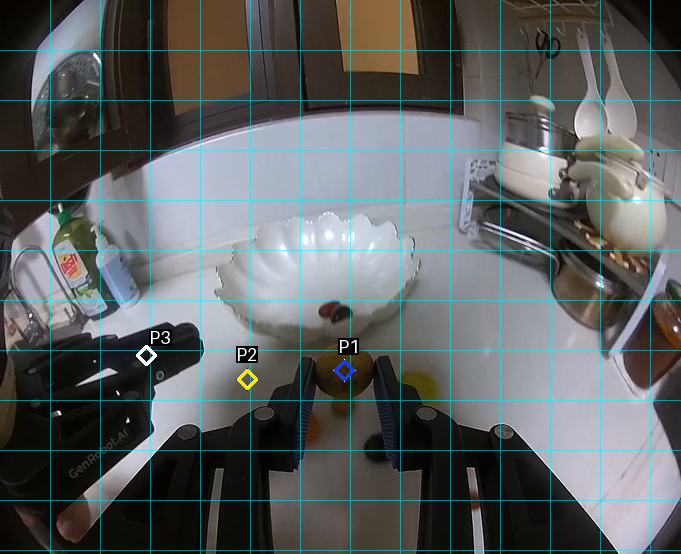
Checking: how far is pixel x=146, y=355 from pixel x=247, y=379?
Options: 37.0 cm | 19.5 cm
19.5 cm

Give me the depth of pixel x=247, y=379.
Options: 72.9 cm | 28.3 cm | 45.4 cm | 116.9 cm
28.3 cm

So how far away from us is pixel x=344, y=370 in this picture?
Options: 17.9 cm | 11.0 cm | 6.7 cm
11.0 cm

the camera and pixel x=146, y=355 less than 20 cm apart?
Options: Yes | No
Yes

